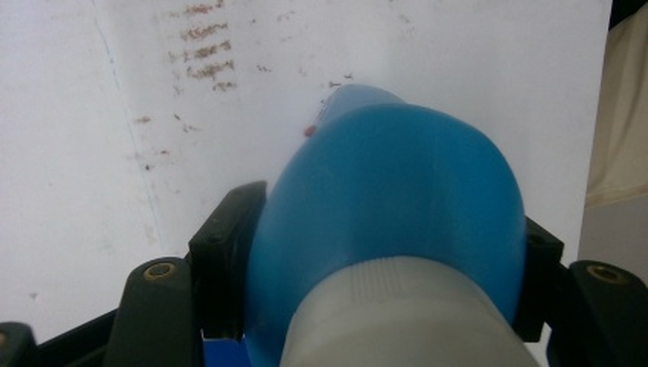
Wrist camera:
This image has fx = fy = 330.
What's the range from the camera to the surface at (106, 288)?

24.8 cm

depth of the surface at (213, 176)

22.8 cm

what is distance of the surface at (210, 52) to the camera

21.0 cm

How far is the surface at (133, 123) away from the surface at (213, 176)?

6.2 cm

